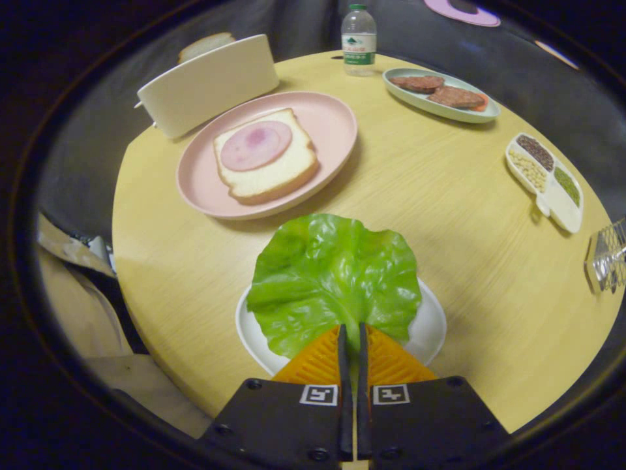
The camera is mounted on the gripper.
Given the green lettuce leaf at (330, 277) and the pink plate at (330, 127), the farther one from the lens is the pink plate.
From the viewpoint of this photo, the spot at pixel (360, 323) is 12.6 centimetres away.
In this image, the depth of the round wooden table at (442, 196) is roughly 17.8 centimetres.
Looking through the camera, the spot at pixel (462, 158) is about 19.2 centimetres away.
Measured point to point, the green lettuce leaf at (330, 277) and the pink plate at (330, 127) are 18.3 centimetres apart.
